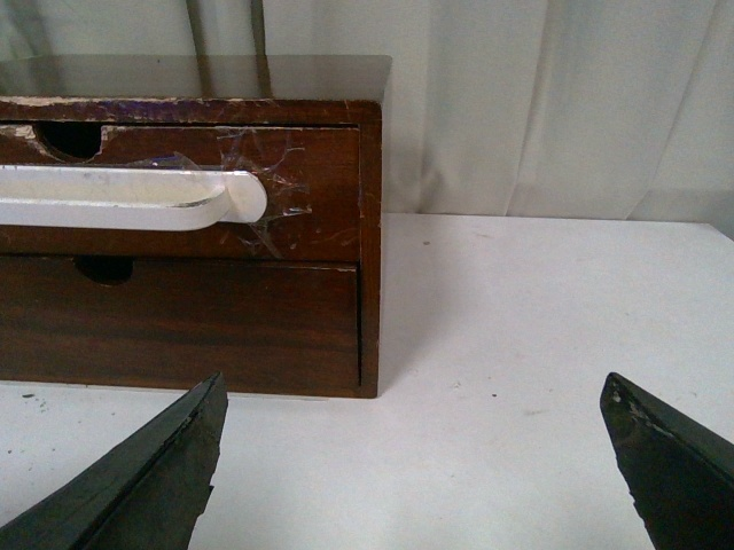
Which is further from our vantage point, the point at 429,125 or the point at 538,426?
the point at 429,125

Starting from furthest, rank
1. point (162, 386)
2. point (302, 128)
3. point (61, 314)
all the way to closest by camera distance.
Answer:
point (162, 386) → point (61, 314) → point (302, 128)

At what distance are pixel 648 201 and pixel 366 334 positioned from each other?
525 millimetres

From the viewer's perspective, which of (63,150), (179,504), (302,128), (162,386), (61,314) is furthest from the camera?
(162,386)

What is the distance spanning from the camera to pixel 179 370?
1.128ft

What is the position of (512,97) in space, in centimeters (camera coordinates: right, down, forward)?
(17.8, -22.5, 55.9)

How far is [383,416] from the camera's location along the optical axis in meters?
0.34

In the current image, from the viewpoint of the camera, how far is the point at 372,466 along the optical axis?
30.4 cm

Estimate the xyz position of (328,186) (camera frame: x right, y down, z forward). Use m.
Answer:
(-0.022, -0.053, 0.258)

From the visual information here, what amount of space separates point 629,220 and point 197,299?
0.62 m

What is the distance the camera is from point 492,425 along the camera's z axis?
33.6cm

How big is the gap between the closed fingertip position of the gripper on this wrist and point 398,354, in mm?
310

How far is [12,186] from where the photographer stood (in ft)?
0.87

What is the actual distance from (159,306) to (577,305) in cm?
40.0

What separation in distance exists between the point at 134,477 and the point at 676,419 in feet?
0.30

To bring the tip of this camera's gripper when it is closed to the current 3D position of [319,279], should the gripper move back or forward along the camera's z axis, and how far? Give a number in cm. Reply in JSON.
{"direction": "forward", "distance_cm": 18.8}

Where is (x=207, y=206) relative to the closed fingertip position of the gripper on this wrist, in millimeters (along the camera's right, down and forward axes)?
(-93, -62, 140)

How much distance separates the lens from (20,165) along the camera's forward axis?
261 mm

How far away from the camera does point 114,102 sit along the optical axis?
0.24 meters

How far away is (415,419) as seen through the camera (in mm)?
340

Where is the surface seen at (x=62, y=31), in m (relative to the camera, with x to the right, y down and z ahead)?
(-0.370, -0.303, 0.549)

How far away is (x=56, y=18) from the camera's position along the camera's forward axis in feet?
1.78

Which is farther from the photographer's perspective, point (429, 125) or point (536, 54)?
point (429, 125)

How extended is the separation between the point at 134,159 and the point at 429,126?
0.41m

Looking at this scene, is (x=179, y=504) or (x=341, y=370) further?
(x=341, y=370)

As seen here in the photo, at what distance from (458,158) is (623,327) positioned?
0.970ft

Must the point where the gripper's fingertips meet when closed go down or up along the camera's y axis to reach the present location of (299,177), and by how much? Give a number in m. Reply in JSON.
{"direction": "up", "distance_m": 0.081}
